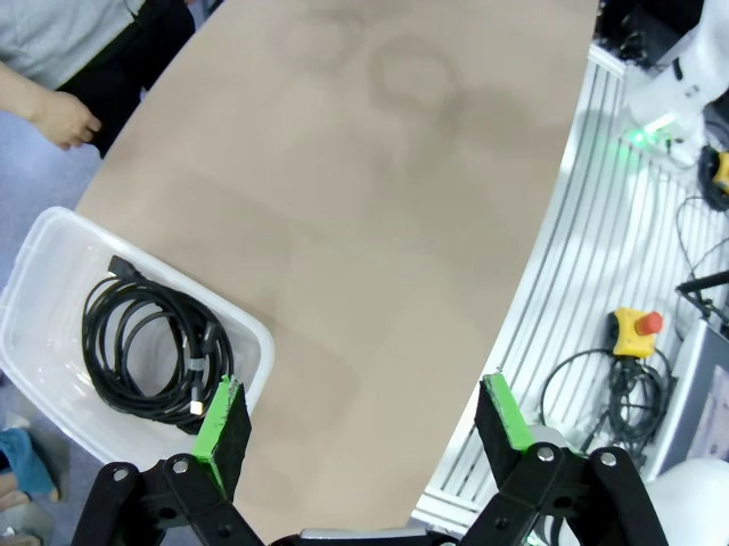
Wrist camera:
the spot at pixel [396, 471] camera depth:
46 cm.
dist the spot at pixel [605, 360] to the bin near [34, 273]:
88 cm.
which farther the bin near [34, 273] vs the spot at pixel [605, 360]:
The spot at pixel [605, 360].
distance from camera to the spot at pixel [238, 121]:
52 cm.
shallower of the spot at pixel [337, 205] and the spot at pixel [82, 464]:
The spot at pixel [337, 205].
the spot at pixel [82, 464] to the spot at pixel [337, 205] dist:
149 cm.
